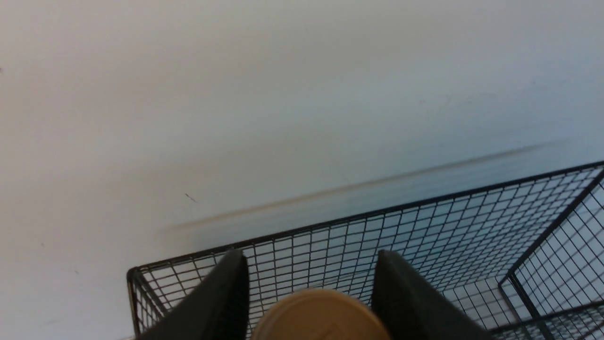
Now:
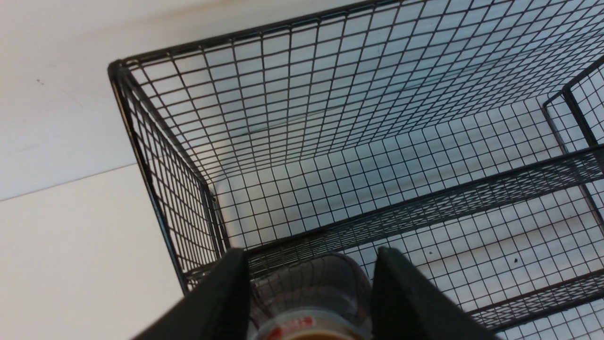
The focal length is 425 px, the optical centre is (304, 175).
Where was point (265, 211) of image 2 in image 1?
out of view
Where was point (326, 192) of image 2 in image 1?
out of view
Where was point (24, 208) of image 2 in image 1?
out of view
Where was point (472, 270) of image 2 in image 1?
out of view
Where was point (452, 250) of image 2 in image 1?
out of view
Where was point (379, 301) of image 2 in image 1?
on the gripper
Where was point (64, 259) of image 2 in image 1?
out of view
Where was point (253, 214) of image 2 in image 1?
out of view
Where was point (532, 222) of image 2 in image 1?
out of view
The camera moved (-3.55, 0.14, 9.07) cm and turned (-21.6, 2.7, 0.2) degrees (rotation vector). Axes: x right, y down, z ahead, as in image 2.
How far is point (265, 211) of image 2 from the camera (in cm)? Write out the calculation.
Same point in image 1: out of view, so can't triangulate
Depth by eye ≈ 40.3 cm
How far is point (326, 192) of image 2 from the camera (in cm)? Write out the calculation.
Same point in image 1: out of view, so can't triangulate
Depth by eye ≈ 41.2 cm
